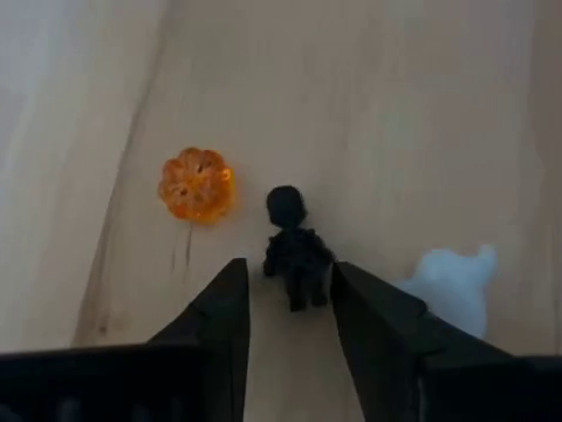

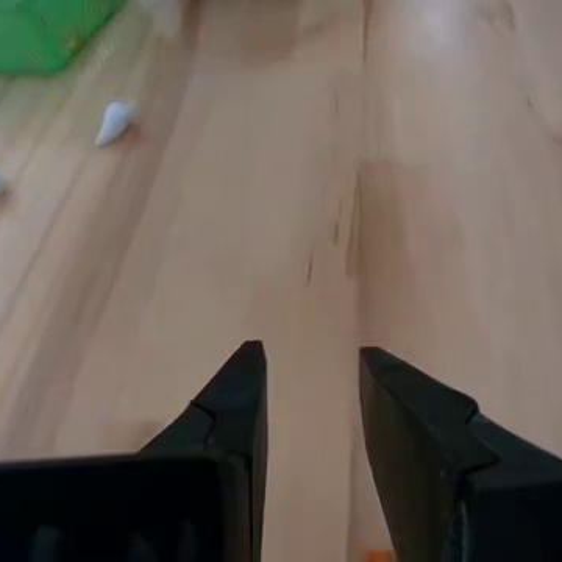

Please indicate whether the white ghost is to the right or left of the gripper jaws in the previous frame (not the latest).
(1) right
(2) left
1
